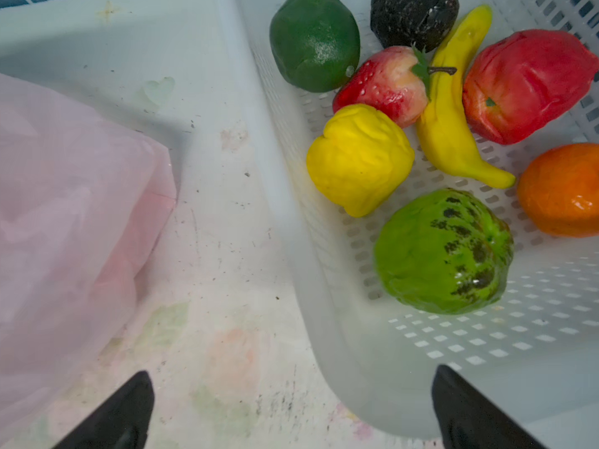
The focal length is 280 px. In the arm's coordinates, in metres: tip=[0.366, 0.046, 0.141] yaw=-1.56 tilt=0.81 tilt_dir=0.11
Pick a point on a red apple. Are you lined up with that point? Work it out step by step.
Red apple: at (527, 83)
Going straight down, the gripper lands at: (301, 348)
Gap right in the image ≈ 0.154 m
Gap up in the image ≈ 0.156 m
Image right, in the arm's axes = (cos(yaw), sin(yaw)) = (cos(-1.56), sin(-1.56)) = (0.011, -1.000)
Image up, in the arm's axes = (-sin(yaw), cos(yaw)) = (1.000, 0.011)
Move = gap right × image right + gap up × image up = 0.154 × (0.011, -1.000) + 0.156 × (1.000, 0.011) = (0.158, -0.152) m
Target = tip + move = (0.366, 0.046) + (0.158, -0.152) = (0.524, -0.106) m
Distance to move = √(0.158² + (-0.152)²) = 0.219 m
Lined up (within 0.02 m)? 0.219 ≥ 0.02, so no
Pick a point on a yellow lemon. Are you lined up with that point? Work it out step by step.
Yellow lemon: at (360, 156)
Going straight down, the gripper lands at: (301, 348)
Gap right in the image ≈ 0.041 m
Gap up in the image ≈ 0.109 m
Image right, in the arm's axes = (cos(yaw), sin(yaw)) = (cos(-1.56), sin(-1.56)) = (0.011, -1.000)
Image up, in the arm's axes = (-sin(yaw), cos(yaw)) = (1.000, 0.011)
Move = gap right × image right + gap up × image up = 0.041 × (0.011, -1.000) + 0.109 × (1.000, 0.011) = (0.109, -0.040) m
Target = tip + move = (0.366, 0.046) + (0.109, -0.040) = (0.475, 0.006) m
Distance to move = √(0.109² + (-0.040)²) = 0.116 m
Lined up (within 0.02 m)? 0.116 ≥ 0.02, so no
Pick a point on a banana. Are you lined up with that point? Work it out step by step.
Banana: at (449, 112)
Going straight down, the gripper lands at: (301, 348)
Gap right in the image ≈ 0.116 m
Gap up in the image ≈ 0.158 m
Image right, in the arm's axes = (cos(yaw), sin(yaw)) = (cos(-1.56), sin(-1.56)) = (0.011, -1.000)
Image up, in the arm's axes = (-sin(yaw), cos(yaw)) = (1.000, 0.011)
Move = gap right × image right + gap up × image up = 0.116 × (0.011, -1.000) + 0.158 × (1.000, 0.011) = (0.159, -0.114) m
Target = tip + move = (0.366, 0.046) + (0.159, -0.114) = (0.525, -0.068) m
Distance to move = √(0.159² + (-0.114)²) = 0.196 m
Lined up (within 0.02 m)? 0.196 ≥ 0.02, so no
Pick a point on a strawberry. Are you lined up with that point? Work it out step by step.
Strawberry: at (384, 83)
Going straight down, the gripper lands at: (301, 348)
Gap right in the image ≈ 0.066 m
Gap up in the image ≈ 0.169 m
Image right, in the arm's axes = (cos(yaw), sin(yaw)) = (cos(-1.56), sin(-1.56)) = (0.011, -1.000)
Image up, in the arm's axes = (-sin(yaw), cos(yaw)) = (1.000, 0.011)
Move = gap right × image right + gap up × image up = 0.066 × (0.011, -1.000) + 0.169 × (1.000, 0.011) = (0.170, -0.064) m
Target = tip + move = (0.366, 0.046) + (0.170, -0.064) = (0.536, -0.018) m
Distance to move = √(0.170² + (-0.064)²) = 0.182 m
Lined up (within 0.02 m)? 0.182 ≥ 0.02, so no
